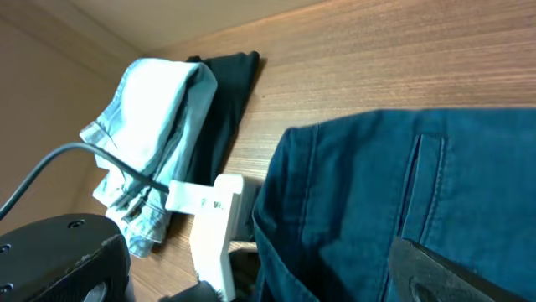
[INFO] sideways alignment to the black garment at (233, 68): left: 0.052 meters
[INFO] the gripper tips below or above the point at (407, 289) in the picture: above
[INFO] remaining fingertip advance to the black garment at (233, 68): 0.364 meters
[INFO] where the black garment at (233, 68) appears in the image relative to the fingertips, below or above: above
